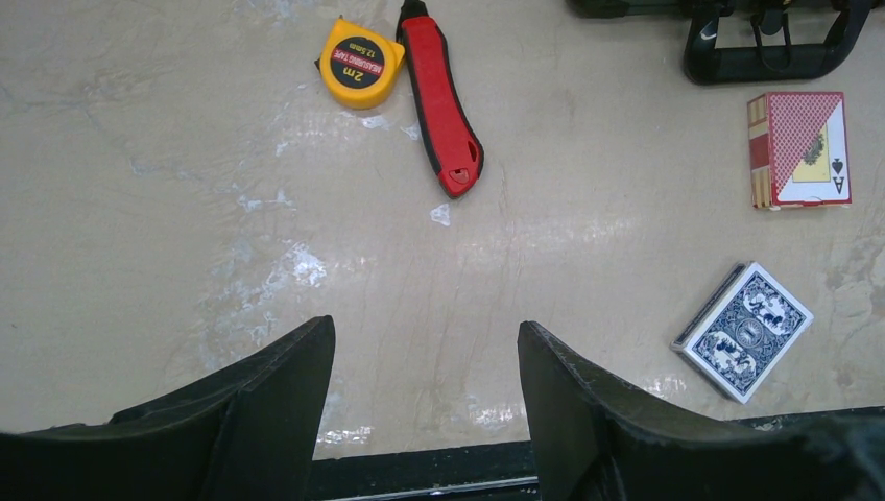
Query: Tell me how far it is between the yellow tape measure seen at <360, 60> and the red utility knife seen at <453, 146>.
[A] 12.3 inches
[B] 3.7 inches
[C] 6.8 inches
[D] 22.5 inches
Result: [B]
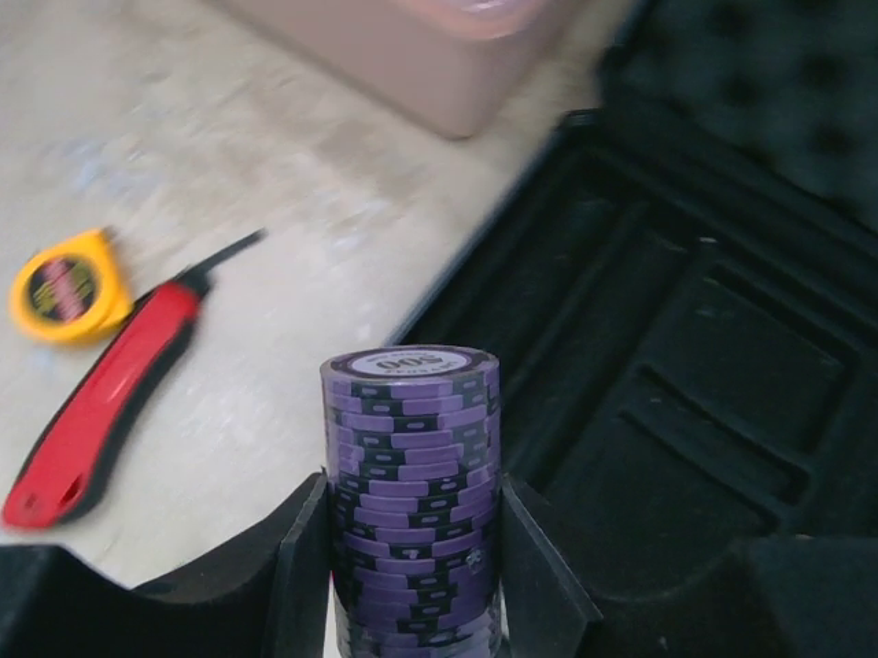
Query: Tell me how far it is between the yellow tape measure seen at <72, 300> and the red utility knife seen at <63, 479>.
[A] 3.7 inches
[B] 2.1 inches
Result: [A]
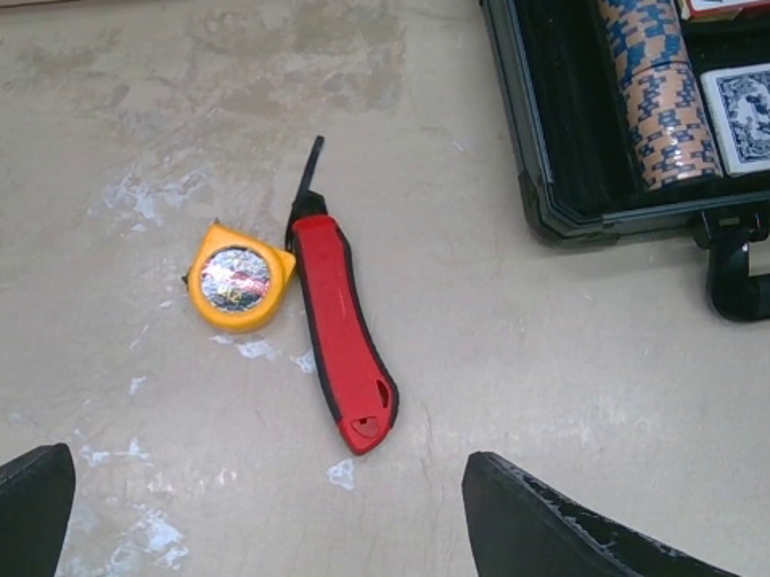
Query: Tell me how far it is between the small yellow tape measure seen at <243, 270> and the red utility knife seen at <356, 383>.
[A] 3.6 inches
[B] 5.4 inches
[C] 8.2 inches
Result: [A]
